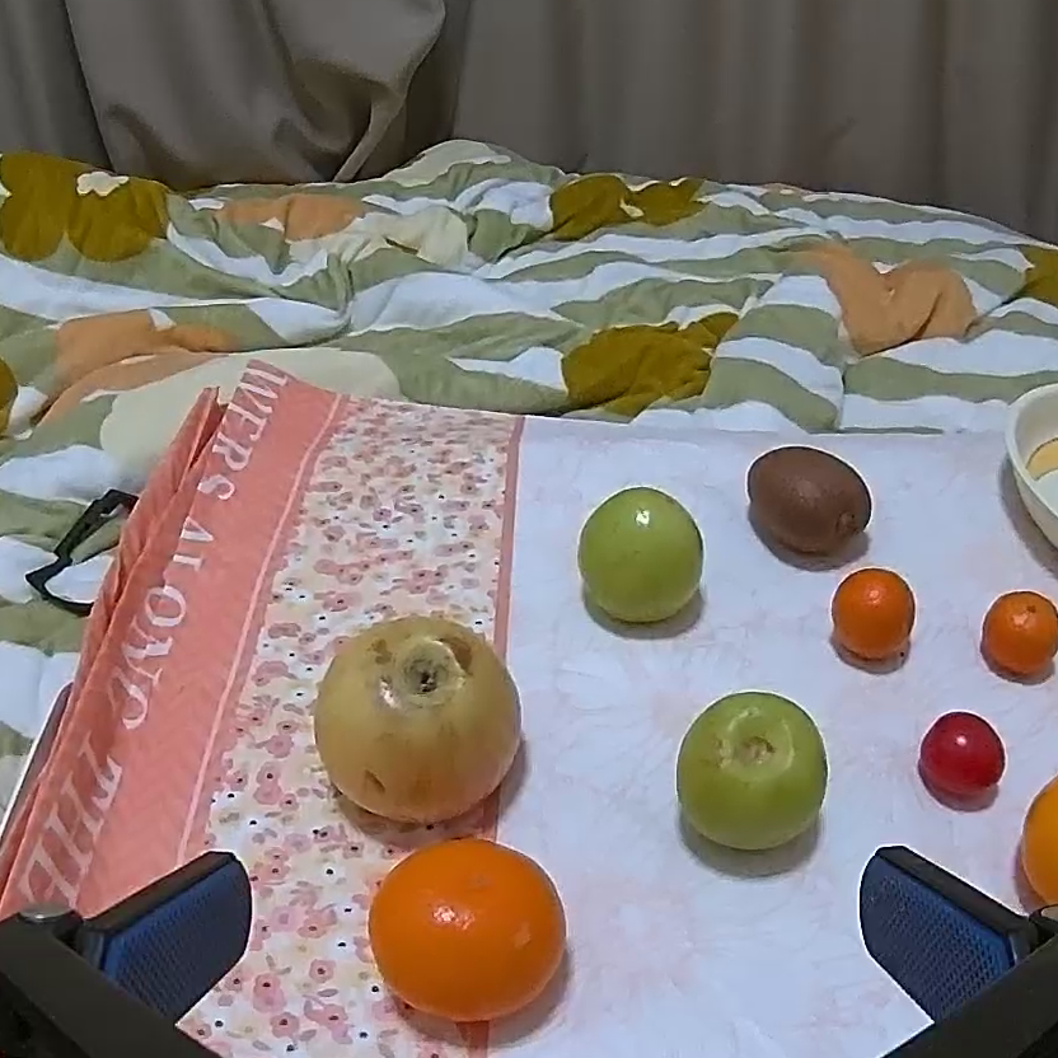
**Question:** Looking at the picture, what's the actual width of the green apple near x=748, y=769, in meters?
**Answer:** 0.050 meters

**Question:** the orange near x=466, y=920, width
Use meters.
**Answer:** 0.058 meters

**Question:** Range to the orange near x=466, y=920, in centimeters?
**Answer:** 26.3 centimeters

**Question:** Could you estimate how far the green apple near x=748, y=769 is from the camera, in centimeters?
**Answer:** 29.9 centimeters

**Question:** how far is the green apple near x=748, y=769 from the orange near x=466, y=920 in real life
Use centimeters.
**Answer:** 10.2 centimeters

